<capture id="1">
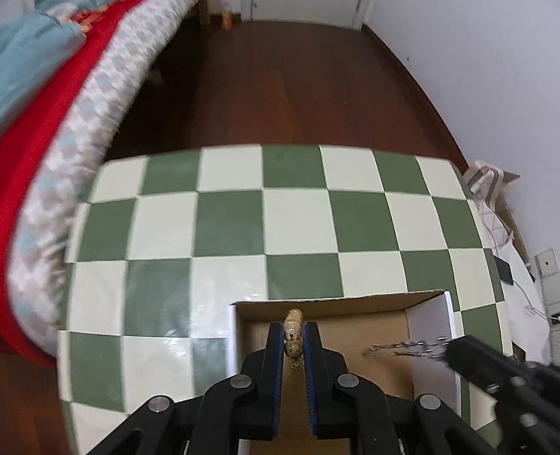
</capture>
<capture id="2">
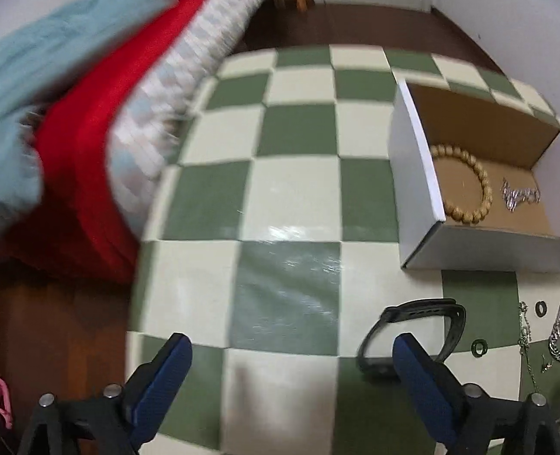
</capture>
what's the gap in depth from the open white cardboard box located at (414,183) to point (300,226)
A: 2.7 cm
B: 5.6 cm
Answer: B
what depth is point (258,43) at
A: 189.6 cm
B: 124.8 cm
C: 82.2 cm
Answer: B
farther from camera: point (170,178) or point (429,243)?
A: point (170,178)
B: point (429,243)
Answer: A
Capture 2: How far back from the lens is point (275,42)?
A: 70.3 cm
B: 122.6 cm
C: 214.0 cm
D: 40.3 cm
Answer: B
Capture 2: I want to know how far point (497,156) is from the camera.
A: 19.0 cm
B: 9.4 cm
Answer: A
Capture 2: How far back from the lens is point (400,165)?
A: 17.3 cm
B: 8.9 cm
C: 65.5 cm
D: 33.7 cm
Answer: A
